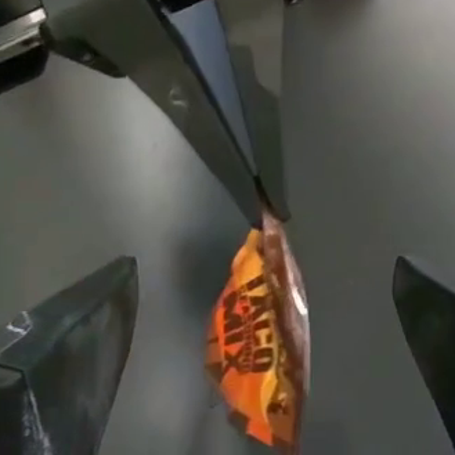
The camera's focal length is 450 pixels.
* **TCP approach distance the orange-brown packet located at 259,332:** 0.8 in
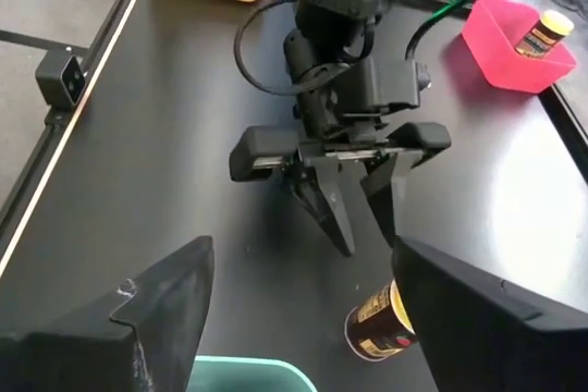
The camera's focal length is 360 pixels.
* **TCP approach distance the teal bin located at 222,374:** 3.5 in
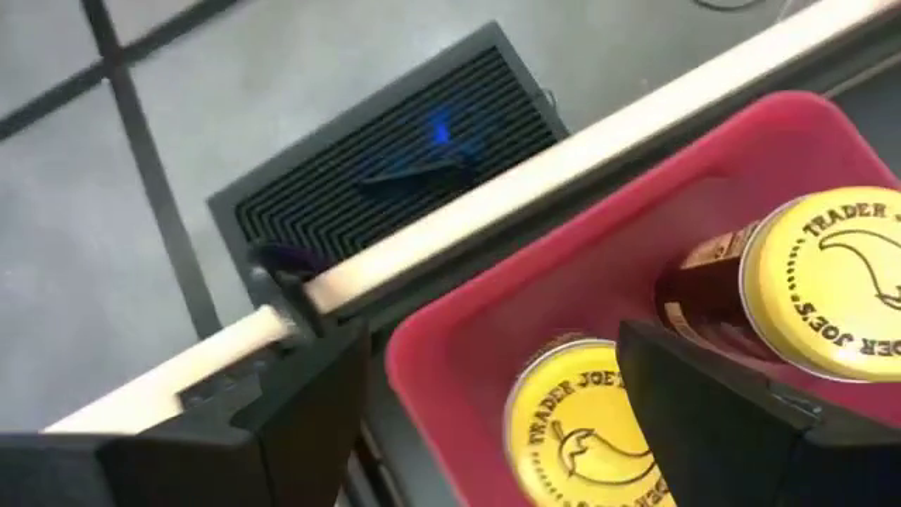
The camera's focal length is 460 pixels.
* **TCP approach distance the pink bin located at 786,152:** 3.5 in
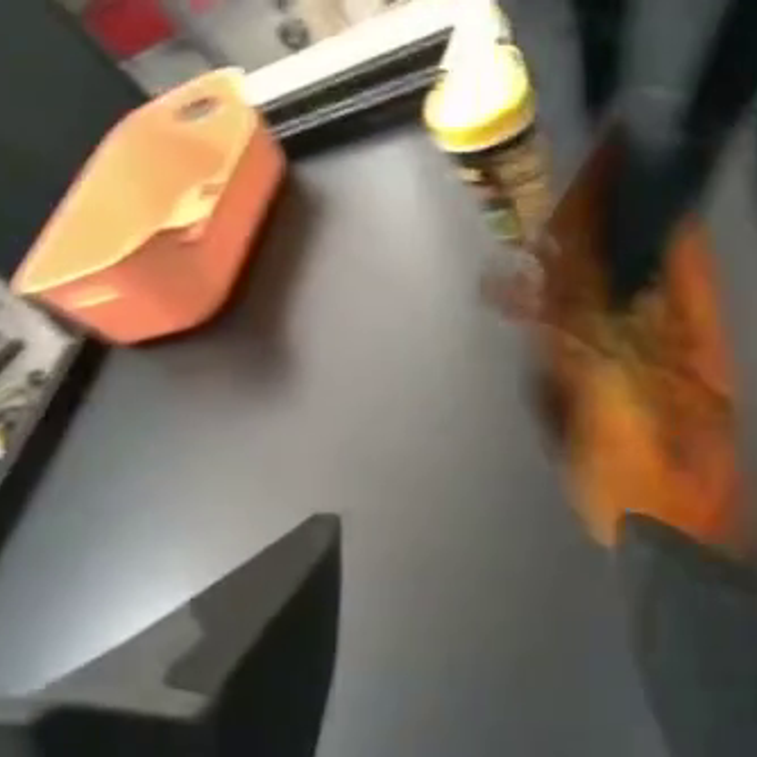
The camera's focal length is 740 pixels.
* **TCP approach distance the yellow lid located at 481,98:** 8.5 in
